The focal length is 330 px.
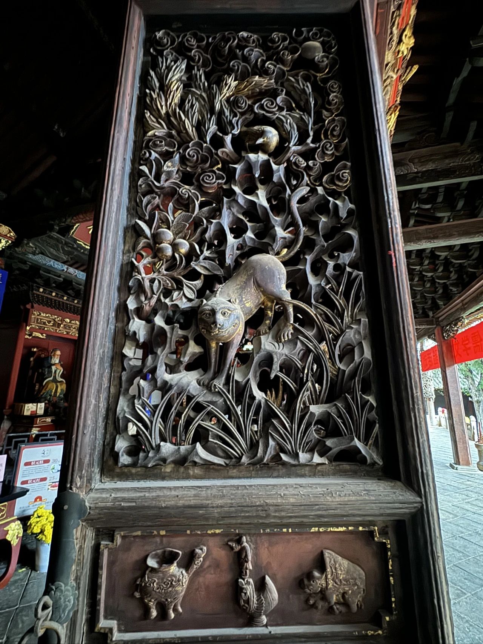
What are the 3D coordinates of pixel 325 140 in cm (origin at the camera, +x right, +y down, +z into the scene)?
(27, -57, 104)

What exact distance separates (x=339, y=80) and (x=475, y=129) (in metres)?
2.37

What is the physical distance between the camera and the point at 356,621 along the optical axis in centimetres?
71

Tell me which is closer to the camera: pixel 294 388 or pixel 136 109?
pixel 294 388

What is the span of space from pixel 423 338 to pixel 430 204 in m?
5.82

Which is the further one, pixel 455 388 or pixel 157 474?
pixel 455 388

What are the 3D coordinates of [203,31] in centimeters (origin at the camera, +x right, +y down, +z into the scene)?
(-14, -104, 118)

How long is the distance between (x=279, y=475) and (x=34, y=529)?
309cm

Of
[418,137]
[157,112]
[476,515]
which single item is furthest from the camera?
[476,515]

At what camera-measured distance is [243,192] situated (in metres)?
1.08

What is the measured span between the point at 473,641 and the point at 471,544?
4.69 ft

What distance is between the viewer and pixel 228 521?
0.73 meters

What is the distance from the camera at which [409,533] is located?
73cm

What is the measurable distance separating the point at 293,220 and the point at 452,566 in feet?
9.82

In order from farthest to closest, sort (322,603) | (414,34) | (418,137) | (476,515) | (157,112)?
(476,515) → (418,137) → (414,34) → (157,112) → (322,603)

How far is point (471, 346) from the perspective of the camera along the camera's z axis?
5934 mm

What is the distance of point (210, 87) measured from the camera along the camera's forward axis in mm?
1124

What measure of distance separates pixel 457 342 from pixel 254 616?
710 centimetres

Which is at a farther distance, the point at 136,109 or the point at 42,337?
the point at 42,337

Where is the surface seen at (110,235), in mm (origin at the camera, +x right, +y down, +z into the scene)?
(-360, -237, 904)

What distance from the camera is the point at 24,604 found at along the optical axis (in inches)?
89.3

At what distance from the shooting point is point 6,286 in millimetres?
5043

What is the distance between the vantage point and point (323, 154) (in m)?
1.04
